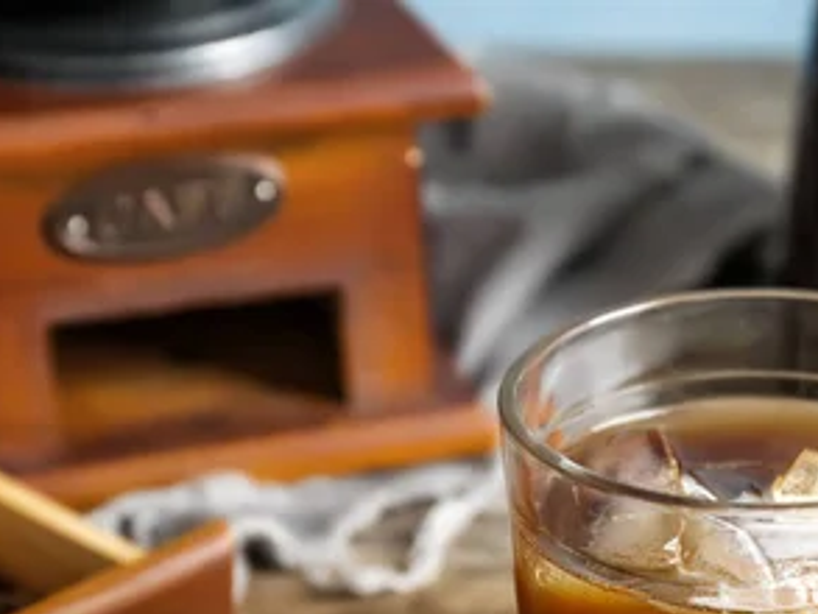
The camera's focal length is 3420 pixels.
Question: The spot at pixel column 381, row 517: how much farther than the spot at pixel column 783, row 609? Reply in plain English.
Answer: Something like 16.4cm.

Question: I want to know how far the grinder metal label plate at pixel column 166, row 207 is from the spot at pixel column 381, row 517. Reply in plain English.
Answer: Looks like 7.3cm.

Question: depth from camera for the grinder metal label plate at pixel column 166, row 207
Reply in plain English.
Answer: Its depth is about 63.2cm.

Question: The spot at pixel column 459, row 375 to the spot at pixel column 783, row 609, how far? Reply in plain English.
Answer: Roughly 20.8cm.

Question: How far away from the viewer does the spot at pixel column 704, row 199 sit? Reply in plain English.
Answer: The spot at pixel column 704, row 199 sits about 74.1cm away.

